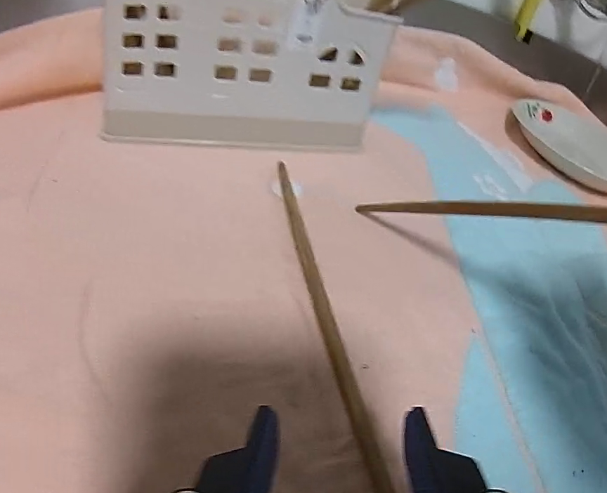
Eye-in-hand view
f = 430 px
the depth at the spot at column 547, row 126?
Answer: 18.4 inches
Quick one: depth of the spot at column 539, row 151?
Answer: 15.5 inches
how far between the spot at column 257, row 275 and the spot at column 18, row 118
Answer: 10.2 inches
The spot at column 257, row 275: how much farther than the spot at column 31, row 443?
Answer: 3.3 inches
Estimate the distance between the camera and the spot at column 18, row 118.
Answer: 11.3 inches
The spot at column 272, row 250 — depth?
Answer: 8.7 inches
